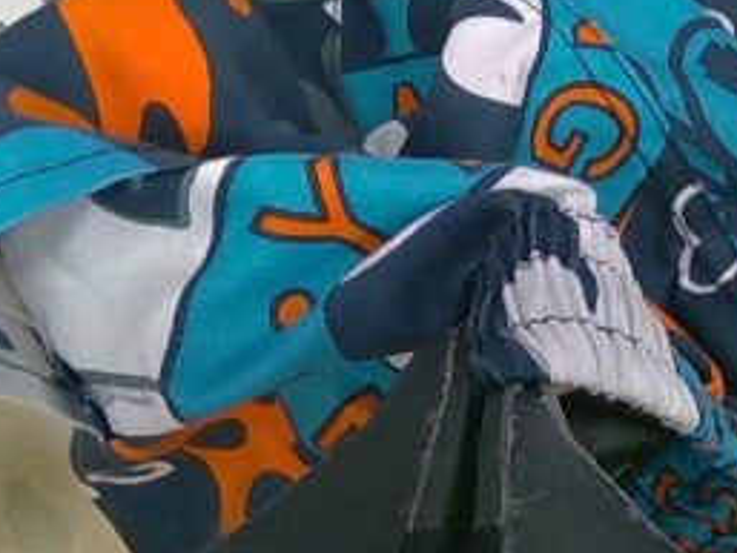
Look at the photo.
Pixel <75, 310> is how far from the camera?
It's about 17.0 centimetres away.
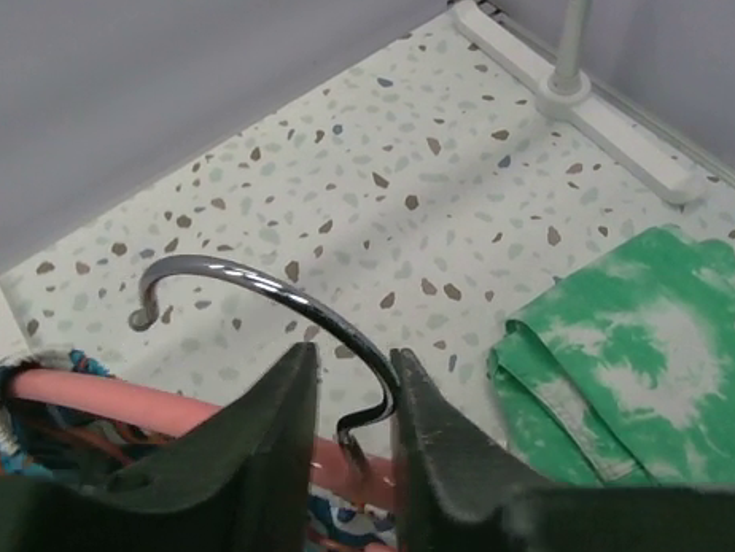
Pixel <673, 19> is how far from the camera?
It's about 61.3 centimetres away.
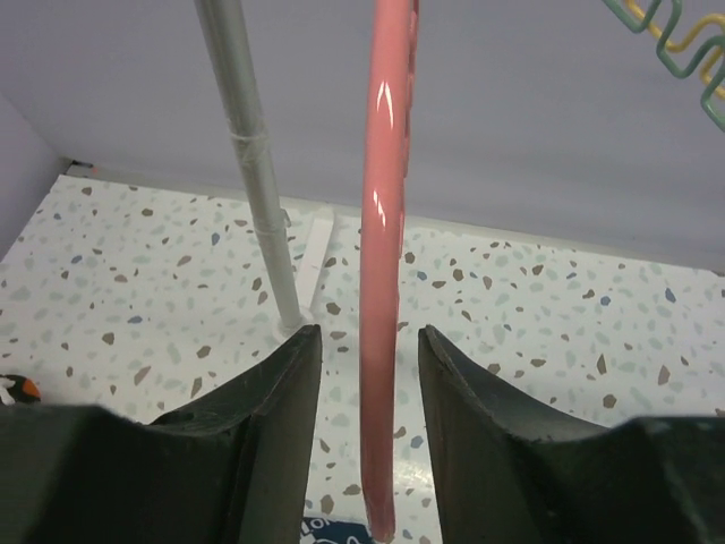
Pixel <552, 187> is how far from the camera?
It's about 57.6 centimetres away.
